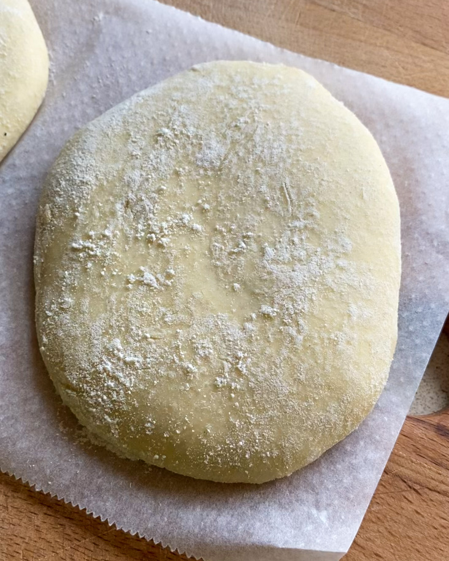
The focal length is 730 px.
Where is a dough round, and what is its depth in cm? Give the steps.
Position in the image: (219, 273)
Endpoints: (203, 478), (237, 64)
Apparent span = sqrt((237 - 203)^2 + (478 - 64)^2) = 415 px
True span ≈ 16.5 cm
Distance from the camera = focal length * true span / apparent span = 730 * 16.5 / 415 = 29.0 cm
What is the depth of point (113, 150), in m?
0.307
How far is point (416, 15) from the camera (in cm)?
36.1
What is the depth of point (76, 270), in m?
0.291
